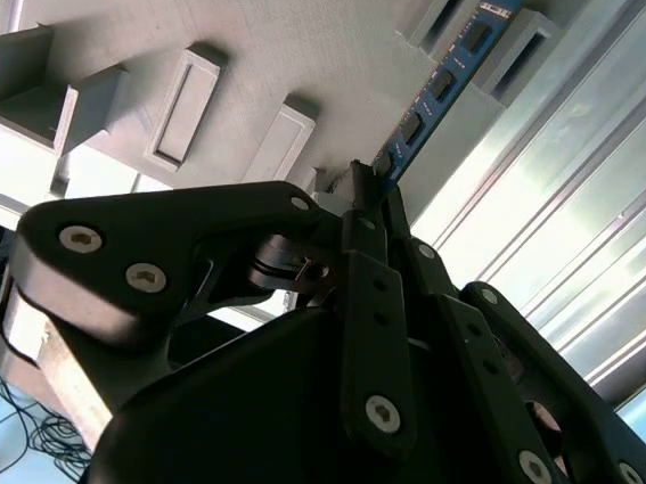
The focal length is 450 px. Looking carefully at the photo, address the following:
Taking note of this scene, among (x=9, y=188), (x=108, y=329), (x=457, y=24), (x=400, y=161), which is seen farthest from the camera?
(x=9, y=188)

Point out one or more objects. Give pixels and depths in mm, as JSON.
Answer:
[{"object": "grey holder tray", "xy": [259, 25], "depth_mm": 192}]

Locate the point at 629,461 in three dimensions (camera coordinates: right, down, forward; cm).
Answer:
(5.7, 4.1, 8.3)

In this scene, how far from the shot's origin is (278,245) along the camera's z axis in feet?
0.360

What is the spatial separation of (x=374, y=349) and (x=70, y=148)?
0.177 metres

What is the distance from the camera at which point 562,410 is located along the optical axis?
0.094 metres

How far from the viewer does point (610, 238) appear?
0.247 metres

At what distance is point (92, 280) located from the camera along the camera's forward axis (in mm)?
71

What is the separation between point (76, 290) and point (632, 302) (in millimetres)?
304

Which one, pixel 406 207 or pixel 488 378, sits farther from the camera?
pixel 406 207

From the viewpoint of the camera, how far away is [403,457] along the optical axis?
64 mm

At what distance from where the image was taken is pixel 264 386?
71 mm

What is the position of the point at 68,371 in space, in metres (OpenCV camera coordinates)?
(-0.039, 0.020, 0.071)

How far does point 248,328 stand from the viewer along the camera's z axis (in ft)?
0.962

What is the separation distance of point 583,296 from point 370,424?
25.4 cm

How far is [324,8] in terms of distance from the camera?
18.7cm

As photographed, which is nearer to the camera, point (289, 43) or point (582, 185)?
point (289, 43)

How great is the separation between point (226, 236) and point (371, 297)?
0.034 metres
